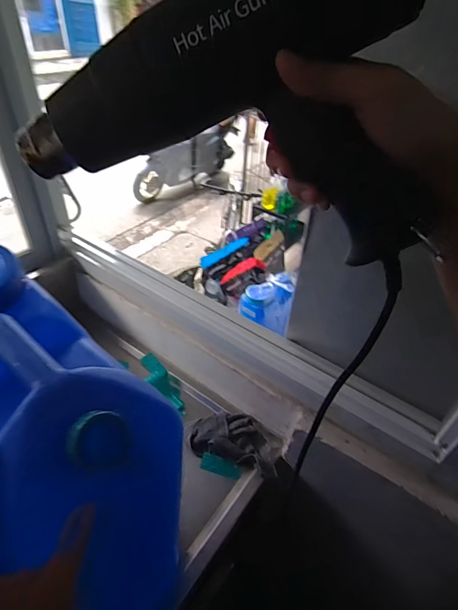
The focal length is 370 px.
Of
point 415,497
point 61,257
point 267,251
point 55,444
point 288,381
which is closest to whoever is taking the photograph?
point 55,444

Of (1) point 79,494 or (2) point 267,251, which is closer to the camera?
(1) point 79,494

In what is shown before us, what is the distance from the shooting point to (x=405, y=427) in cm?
53.1

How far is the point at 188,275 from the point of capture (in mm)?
2198

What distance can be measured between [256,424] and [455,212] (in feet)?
1.793

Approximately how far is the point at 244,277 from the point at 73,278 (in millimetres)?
1142

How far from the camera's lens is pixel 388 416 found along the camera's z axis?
1.781 feet

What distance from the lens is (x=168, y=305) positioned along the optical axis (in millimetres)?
715

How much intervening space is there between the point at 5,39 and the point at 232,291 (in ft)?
4.220

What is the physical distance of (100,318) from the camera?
2.895 ft

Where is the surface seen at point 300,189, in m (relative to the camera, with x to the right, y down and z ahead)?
(0.047, -0.076, 0.243)

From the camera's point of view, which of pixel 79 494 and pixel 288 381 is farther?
pixel 288 381

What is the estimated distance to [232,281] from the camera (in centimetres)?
183.5

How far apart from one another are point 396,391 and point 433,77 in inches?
17.62

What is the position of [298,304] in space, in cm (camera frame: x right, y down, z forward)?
(11.7, 0.0, 62.2)

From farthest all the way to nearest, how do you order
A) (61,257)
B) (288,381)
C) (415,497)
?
(61,257), (288,381), (415,497)

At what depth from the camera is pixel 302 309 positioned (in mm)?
616

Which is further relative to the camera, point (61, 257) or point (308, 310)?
point (61, 257)

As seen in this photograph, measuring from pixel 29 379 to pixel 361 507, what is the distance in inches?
21.06

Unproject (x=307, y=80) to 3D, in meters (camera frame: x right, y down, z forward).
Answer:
(0.043, -0.122, 0.201)

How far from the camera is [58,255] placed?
842mm

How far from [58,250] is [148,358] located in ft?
1.075

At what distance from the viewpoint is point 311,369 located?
59.9cm
